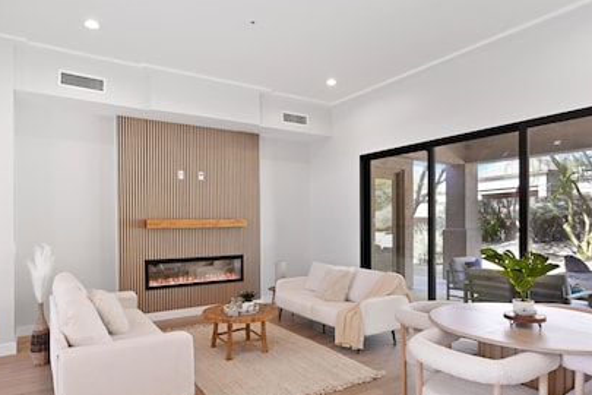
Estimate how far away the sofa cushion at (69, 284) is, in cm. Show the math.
Endpoints: (51, 290), (87, 290)
Physical size ≈ 32.1 cm
Size in the image = 87 - 51 = 36 px
Focal length ≈ 390 px
Distance from the camera = focal length * physical size / size in the image = 390 * 32.1 / 36 = 347.8 cm
